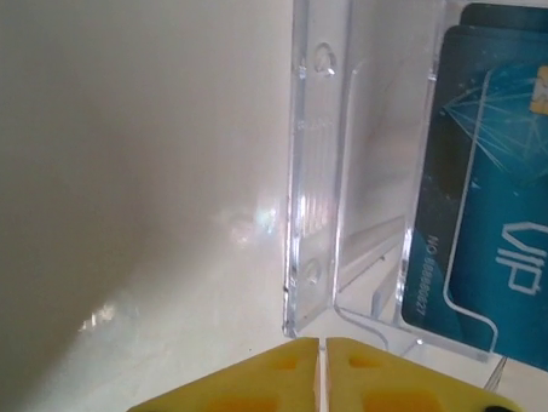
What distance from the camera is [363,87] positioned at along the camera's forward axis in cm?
13.1

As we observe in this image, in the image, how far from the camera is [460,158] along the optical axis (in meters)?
0.12

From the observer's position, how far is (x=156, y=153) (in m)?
0.09

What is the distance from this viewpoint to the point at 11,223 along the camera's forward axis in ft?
0.24

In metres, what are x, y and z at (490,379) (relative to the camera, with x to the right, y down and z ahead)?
(0.290, 0.233, 0.623)

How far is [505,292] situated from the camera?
13.0cm

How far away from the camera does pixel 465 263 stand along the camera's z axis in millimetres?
133

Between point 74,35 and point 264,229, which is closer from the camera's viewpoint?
point 74,35

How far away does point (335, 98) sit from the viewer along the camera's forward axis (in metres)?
0.13

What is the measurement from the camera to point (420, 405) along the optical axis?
0.07 metres

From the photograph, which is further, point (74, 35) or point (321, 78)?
point (321, 78)

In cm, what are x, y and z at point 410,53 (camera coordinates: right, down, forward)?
(3.6, -4.0, 12.1)

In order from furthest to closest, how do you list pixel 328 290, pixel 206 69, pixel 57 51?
pixel 328 290 > pixel 206 69 > pixel 57 51

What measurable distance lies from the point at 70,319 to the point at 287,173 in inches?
2.33

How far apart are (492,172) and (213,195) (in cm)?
7.2

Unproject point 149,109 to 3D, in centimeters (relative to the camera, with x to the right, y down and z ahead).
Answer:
(-2.2, -1.7, 8.4)

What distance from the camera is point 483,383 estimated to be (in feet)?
1.89

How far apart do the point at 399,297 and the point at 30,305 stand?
0.346ft

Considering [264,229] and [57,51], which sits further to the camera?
[264,229]

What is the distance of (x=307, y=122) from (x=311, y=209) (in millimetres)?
26

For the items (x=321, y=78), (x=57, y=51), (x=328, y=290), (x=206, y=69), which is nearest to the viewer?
(x=57, y=51)
